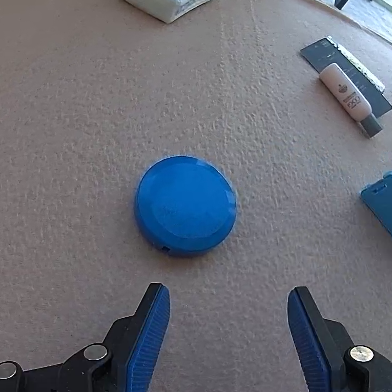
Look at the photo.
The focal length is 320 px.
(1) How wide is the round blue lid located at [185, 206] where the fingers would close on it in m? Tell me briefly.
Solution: That'd be about 0.050 metres.
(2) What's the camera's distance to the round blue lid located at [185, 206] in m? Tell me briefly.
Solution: 0.147 metres or so.
